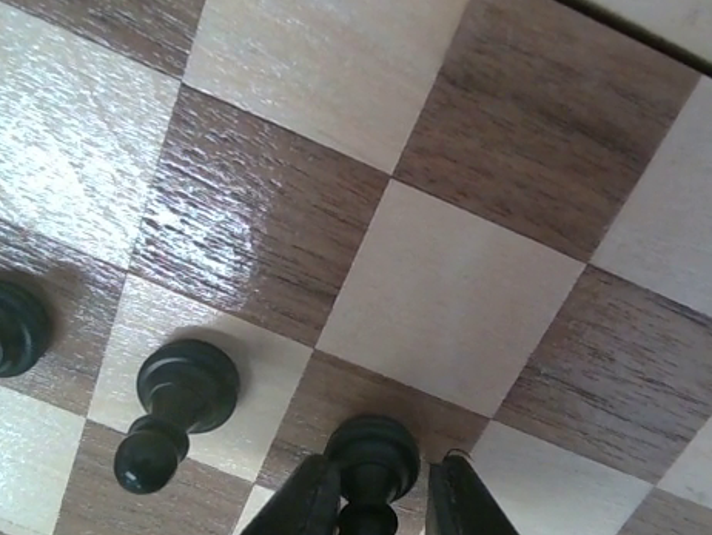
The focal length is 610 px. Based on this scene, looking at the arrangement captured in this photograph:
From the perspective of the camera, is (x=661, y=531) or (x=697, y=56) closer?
(x=697, y=56)

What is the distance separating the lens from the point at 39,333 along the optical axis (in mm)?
95

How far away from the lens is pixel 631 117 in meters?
0.08

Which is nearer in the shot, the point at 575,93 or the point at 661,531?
the point at 575,93

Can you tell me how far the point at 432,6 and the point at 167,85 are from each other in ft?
0.12

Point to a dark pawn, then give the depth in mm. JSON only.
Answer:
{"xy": [369, 532], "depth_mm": 80}

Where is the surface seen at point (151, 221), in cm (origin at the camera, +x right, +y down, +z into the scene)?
(-3.0, -0.7, 8.9)

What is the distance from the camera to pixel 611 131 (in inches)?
3.07

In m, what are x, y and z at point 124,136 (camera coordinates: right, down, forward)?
(-0.032, -0.018, 0.085)

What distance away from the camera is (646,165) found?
0.259ft

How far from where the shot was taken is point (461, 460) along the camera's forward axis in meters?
0.09

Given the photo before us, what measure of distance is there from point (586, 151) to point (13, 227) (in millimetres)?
83

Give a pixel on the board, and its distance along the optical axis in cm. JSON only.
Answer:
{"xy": [452, 295], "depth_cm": 8.9}

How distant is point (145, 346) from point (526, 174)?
6.4cm

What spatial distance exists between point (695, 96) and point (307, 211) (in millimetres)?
53

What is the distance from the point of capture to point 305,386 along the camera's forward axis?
0.10 metres

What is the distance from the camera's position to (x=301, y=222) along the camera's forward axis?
0.09m

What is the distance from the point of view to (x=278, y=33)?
0.256ft

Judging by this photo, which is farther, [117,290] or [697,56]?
[117,290]
